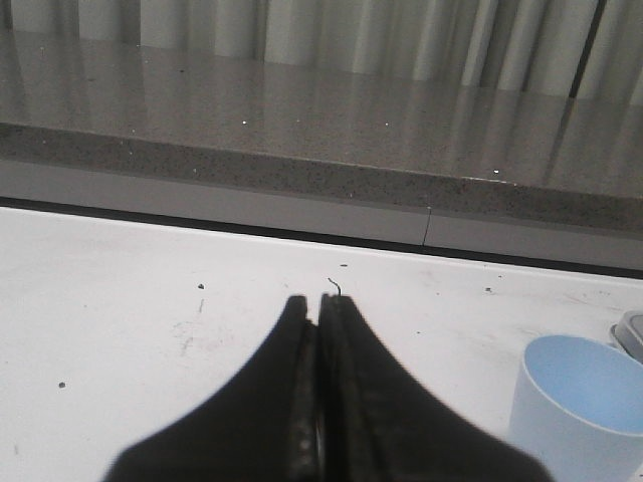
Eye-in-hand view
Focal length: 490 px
<question>What's the camera depth reading for the point at <162, 261>? Give it in mm. Number only.</question>
<answer>481</answer>
<question>The point at <470, 73> is how far from the camera? Give it in mm. Number only.</question>
<answer>1089</answer>
<question>What distance is there between the point at <611, 249> and the point at <162, 261>? Give it in mm. Number only.</question>
<answer>477</answer>
<question>The point at <152, 259> — depth? Give it in mm. Number only.</question>
<answer>483</answer>
<question>camera to the point at <459, 49> distance pls
Give it in mm. Number only.</question>
<answer>1093</answer>
